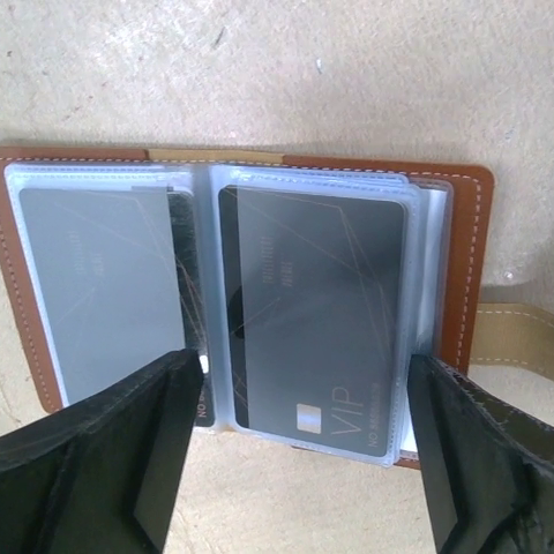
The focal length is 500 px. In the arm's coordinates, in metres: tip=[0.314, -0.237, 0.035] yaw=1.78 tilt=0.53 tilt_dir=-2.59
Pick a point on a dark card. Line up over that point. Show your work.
Dark card: pixel (313, 247)
Spot straight below the gripper: (307, 354)
Gap right in the image ~ 0.002 m
Gap up in the image ~ 0.035 m
Image right, in the arm's axes = (cos(yaw), sin(yaw)) = (cos(1.78), sin(1.78)) = (-0.208, 0.978)
Image up, in the arm's axes = (-sin(yaw), cos(yaw)) = (-0.978, -0.208)
Move = gap right * image right + gap up * image up = 0.002 * (-0.208, 0.978) + 0.035 * (-0.978, -0.208) = (-0.035, -0.005) m
Goal = tip + move = (0.314, -0.237) + (-0.035, -0.005) = (0.279, -0.242) m
Distance to move = sqrt((-0.035)**2 + (-0.005)**2) = 0.035 m
Lined up to begin with (within 0.02 m)? 0.035 >= 0.02, so no
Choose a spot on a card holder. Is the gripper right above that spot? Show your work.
Card holder: pixel (122, 195)
Spot straight below the gripper: (307, 354)
Gap right in the image ~ -0.053 m
Gap up in the image ~ 0.047 m
Image right, in the arm's axes = (cos(yaw), sin(yaw)) = (cos(1.78), sin(1.78)) = (-0.208, 0.978)
Image up, in the arm's axes = (-sin(yaw), cos(yaw)) = (-0.978, -0.208)
Move = gap right * image right + gap up * image up = -0.053 * (-0.208, 0.978) + 0.047 * (-0.978, -0.208) = (-0.035, -0.062) m
Goal = tip + move = (0.314, -0.237) + (-0.035, -0.062) = (0.279, -0.299) m
Distance to move = sqrt((-0.035)**2 + (-0.062)**2) = 0.071 m
Lined up (within 0.02 m)? 0.071 >= 0.02, so no
